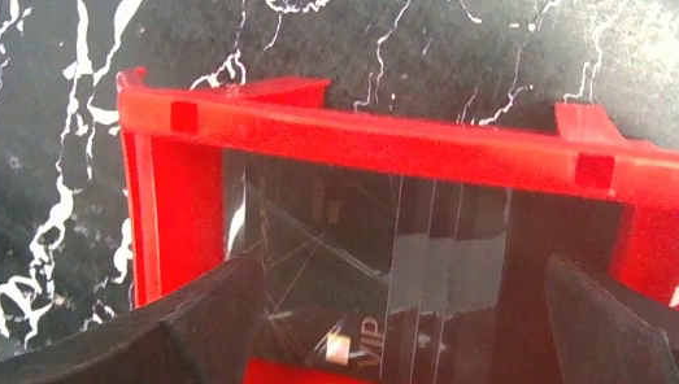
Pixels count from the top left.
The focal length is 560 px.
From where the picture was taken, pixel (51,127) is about 24.5 cm away.
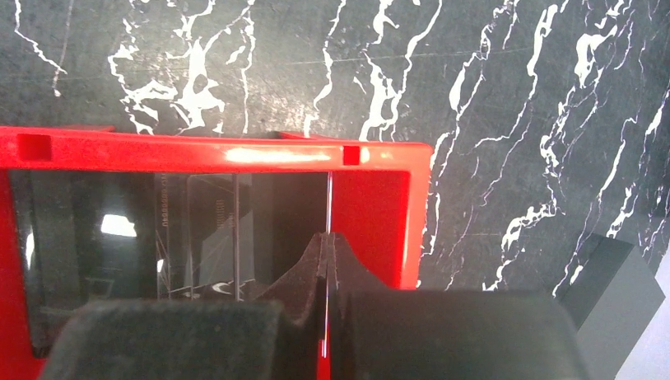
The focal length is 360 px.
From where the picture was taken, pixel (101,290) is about 17.0 cm away.
